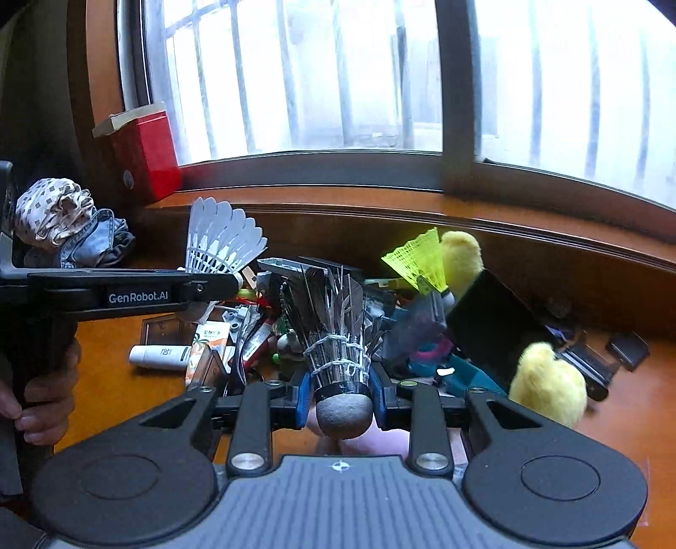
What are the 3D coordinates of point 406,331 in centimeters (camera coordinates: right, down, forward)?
(5.3, 3.1, 24.9)

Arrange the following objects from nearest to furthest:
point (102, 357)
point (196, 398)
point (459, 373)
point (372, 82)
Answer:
point (196, 398) < point (459, 373) < point (102, 357) < point (372, 82)

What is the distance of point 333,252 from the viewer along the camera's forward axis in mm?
409

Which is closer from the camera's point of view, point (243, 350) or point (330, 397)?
point (330, 397)

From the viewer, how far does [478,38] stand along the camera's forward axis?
0.944 ft

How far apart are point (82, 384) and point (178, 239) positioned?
0.318 metres

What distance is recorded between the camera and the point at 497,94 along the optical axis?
1.342ft

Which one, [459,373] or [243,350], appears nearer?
[459,373]

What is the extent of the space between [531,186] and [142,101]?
0.813 metres

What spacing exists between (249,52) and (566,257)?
2.261 feet

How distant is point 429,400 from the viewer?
0.086 meters

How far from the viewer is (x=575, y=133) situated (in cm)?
38.4

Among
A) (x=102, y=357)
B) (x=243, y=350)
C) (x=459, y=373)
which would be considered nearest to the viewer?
(x=459, y=373)

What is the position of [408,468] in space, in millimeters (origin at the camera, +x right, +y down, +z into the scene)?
(14, 35, 56)

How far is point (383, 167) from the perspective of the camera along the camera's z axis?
1.500ft

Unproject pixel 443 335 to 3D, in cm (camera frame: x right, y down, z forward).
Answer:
(7.3, 3.1, 21.5)

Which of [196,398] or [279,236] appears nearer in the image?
[196,398]

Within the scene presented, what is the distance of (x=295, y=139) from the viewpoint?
23.43 inches

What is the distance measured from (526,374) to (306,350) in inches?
5.66

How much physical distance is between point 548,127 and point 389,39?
1.039ft

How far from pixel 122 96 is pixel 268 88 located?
0.361 metres

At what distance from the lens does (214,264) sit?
19.1 cm

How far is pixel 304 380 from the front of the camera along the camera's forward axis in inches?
4.43
